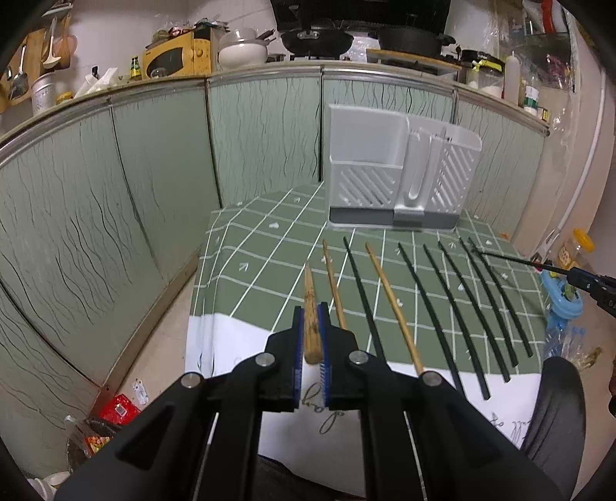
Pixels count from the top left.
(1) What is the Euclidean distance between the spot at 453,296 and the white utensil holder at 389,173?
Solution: 18.7 centimetres
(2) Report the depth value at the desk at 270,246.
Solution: 32.9 centimetres
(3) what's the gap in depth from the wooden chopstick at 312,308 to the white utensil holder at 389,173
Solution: 17.5 centimetres
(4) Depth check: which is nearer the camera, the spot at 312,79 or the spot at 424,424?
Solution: the spot at 424,424
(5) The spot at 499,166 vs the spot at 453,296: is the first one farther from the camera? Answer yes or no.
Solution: yes
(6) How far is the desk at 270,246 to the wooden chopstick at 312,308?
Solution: 21.3 centimetres
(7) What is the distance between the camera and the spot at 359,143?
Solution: 29.6 centimetres
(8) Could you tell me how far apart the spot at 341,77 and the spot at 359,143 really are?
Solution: 50.8 centimetres
